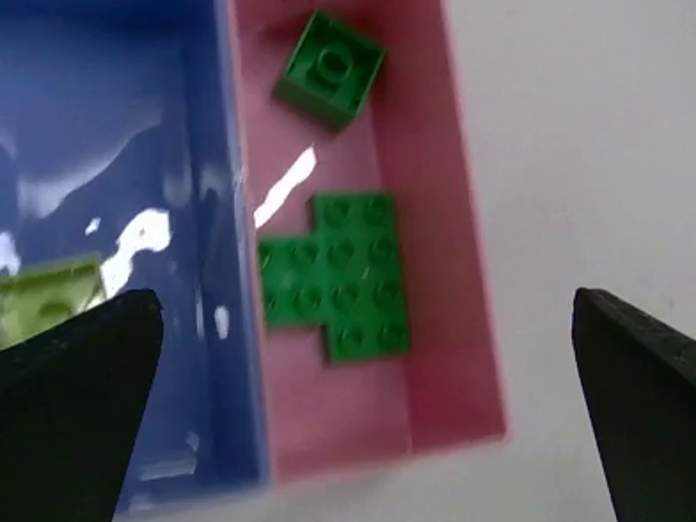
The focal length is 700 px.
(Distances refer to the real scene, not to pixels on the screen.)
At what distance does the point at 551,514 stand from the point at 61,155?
0.239 m

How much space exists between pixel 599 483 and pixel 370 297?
0.137 meters

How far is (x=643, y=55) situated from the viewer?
1.137ft

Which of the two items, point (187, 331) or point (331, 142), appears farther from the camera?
point (331, 142)

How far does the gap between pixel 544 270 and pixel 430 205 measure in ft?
0.293

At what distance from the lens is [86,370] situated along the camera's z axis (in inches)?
4.70

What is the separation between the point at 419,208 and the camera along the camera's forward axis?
0.253 metres

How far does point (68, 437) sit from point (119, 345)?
0.024 meters

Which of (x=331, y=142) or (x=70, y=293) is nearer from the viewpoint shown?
(x=70, y=293)

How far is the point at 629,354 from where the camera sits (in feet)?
0.376

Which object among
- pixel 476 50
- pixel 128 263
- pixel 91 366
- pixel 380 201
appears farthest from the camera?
pixel 476 50

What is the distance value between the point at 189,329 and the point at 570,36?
0.229m

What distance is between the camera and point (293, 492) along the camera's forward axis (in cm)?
25.8

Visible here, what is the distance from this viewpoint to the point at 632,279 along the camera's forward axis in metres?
0.323

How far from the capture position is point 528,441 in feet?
0.960

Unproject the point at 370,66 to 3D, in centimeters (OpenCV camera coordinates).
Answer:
(0.9, -7.7, 27.1)

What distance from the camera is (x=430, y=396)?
254 mm

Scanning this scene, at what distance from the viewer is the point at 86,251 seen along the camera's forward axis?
0.799 feet

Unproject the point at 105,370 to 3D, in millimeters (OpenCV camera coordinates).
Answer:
(-43, 19, 127)

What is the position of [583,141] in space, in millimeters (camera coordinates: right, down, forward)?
(113, -58, 326)

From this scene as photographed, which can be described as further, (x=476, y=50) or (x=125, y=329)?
(x=476, y=50)

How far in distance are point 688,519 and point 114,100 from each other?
0.227 meters

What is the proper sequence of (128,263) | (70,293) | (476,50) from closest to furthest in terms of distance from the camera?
(70,293)
(128,263)
(476,50)
